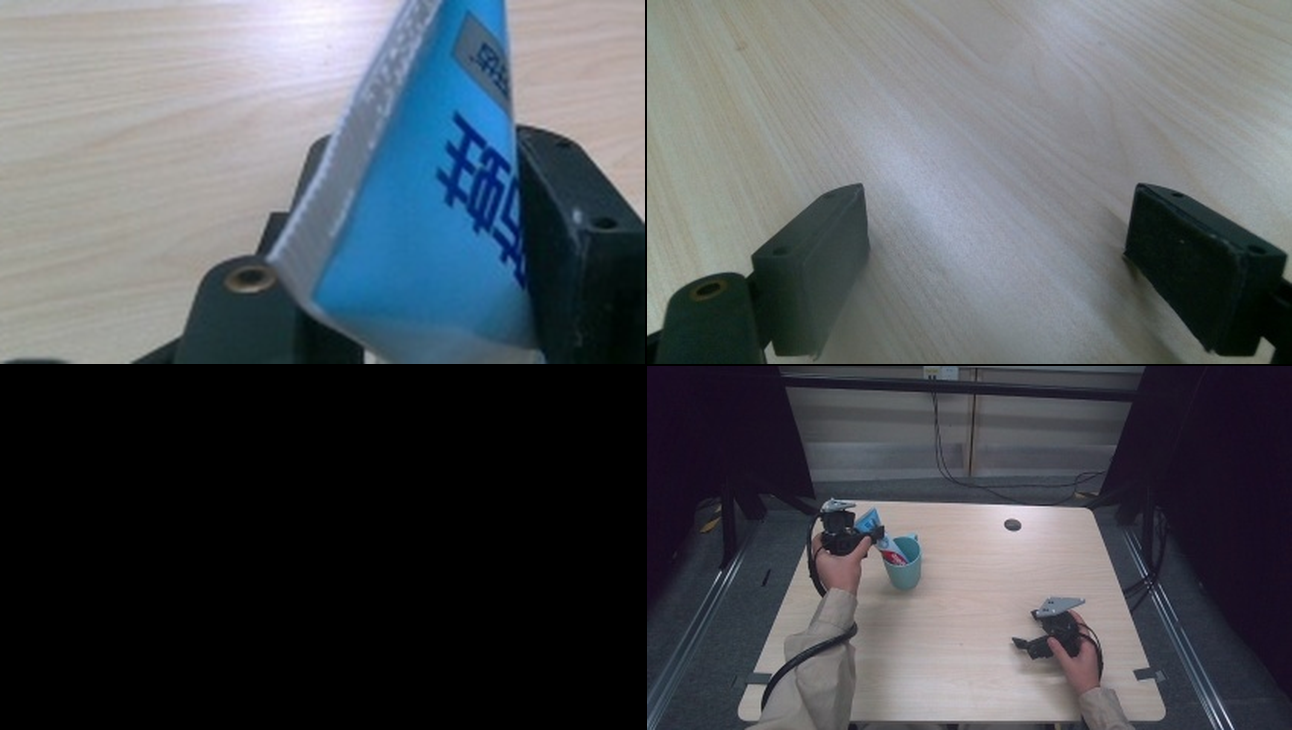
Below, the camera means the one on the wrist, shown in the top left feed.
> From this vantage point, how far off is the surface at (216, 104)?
Approx. 31.1cm.
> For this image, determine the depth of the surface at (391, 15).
Approx. 37.2cm.
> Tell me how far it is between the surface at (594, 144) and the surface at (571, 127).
Approx. 1.6cm.
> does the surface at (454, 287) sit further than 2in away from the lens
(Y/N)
Y.
